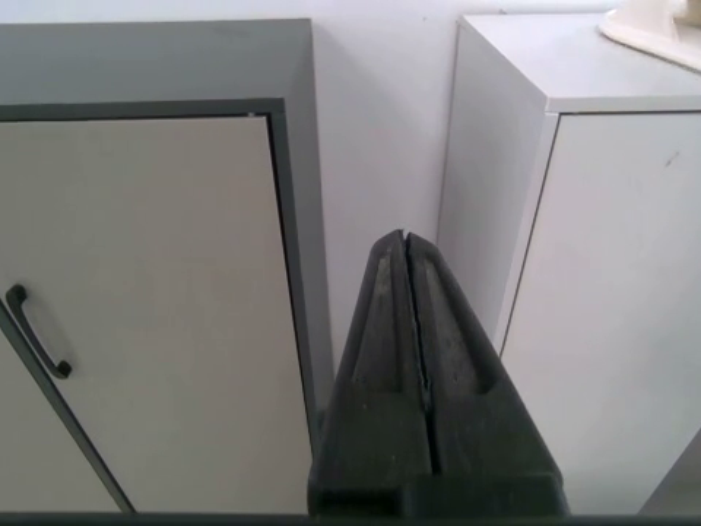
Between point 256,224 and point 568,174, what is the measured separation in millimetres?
220

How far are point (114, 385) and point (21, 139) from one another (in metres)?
0.250

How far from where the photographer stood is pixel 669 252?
36.9cm

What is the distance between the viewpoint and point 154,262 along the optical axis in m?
0.378

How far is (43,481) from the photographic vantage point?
0.595m

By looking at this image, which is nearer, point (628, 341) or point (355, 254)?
point (628, 341)

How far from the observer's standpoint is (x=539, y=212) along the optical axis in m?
0.346

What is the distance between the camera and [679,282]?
38.7cm

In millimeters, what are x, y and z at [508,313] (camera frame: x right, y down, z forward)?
(133, 42, 409)

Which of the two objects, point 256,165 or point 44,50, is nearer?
point 256,165

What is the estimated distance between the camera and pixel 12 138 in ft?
1.056

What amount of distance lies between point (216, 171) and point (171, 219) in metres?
0.055

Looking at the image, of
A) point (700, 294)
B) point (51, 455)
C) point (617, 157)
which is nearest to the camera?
point (617, 157)

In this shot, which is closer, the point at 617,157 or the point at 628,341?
the point at 617,157

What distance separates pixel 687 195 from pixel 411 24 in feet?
1.103

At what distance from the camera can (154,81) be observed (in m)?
0.341

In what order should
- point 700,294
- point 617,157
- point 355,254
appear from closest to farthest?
point 617,157 < point 700,294 < point 355,254

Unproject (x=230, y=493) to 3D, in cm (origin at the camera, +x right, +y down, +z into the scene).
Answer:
(-15.1, 28.6, 60.8)

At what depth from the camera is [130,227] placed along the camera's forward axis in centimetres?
35.9

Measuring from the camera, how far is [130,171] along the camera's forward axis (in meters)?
0.332

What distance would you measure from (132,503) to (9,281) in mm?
375

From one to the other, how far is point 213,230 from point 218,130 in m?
0.077

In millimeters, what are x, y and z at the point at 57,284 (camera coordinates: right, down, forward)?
(-234, 17, 396)
